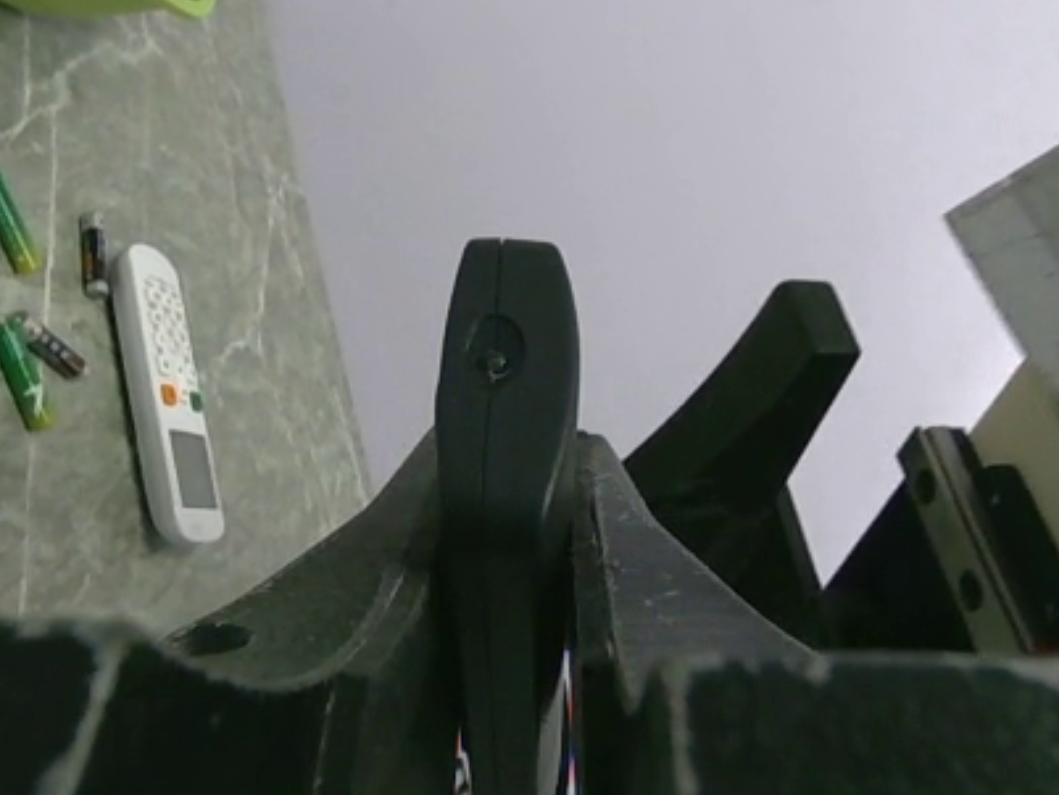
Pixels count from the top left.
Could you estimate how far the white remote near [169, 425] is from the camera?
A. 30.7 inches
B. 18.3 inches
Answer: B
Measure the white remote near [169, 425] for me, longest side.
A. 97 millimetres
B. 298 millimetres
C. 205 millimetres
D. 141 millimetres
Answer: D
